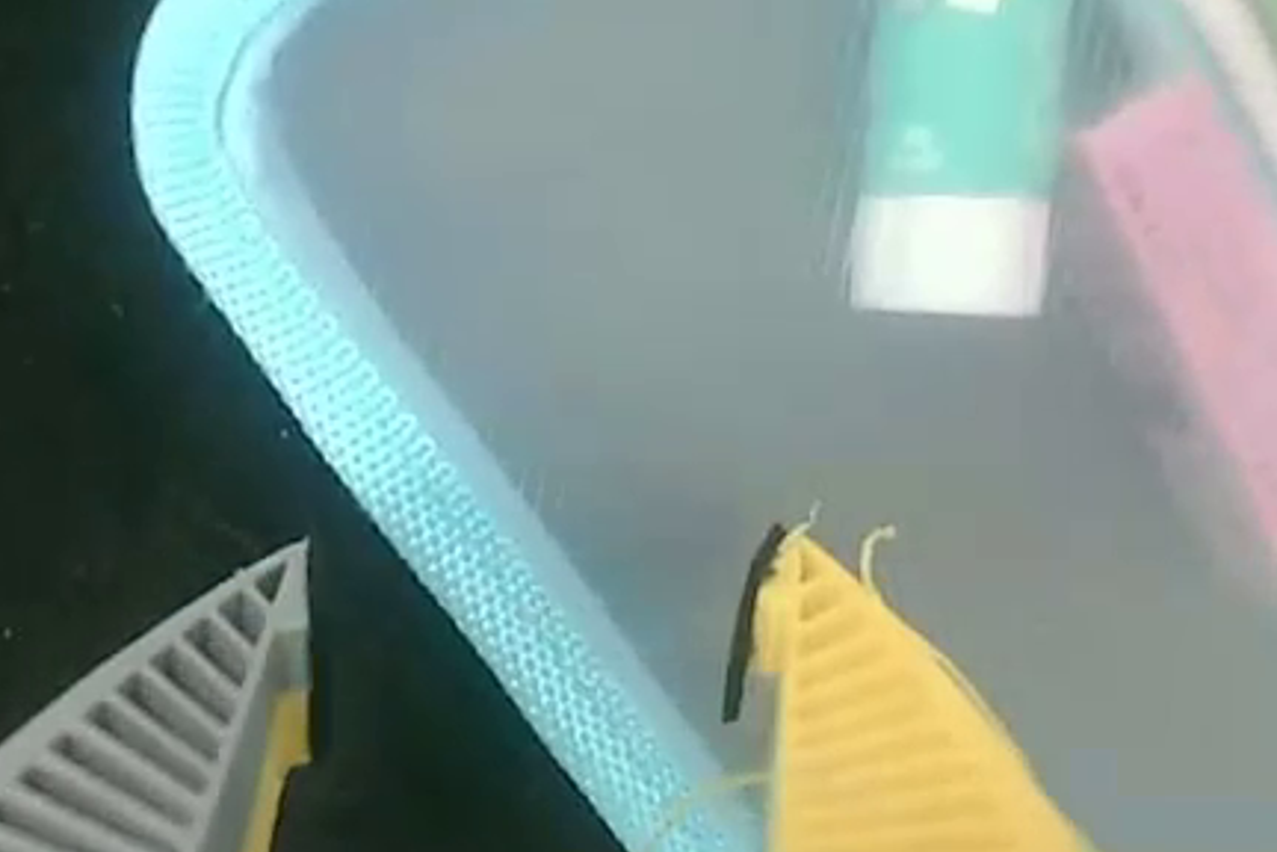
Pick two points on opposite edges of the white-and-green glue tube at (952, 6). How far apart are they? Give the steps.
Real size: about 2.1 cm
Opposite edges: (878, 0), (1067, 16)
Size in pixels = sqrt((1067 - 878)^2 + (16 - 0)^2) = 190 px
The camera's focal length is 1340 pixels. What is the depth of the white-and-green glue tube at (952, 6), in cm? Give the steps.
Distance = focal length * real size / size in pixels = 1340 * 2.1 / 190 = 14.8 cm
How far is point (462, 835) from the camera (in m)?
0.158
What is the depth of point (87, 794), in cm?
9.6
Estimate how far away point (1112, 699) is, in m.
0.153
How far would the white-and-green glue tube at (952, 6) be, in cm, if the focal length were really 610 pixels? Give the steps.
Distance = focal length * real size / size in pixels = 610 * 2.1 / 190 = 6.7 cm
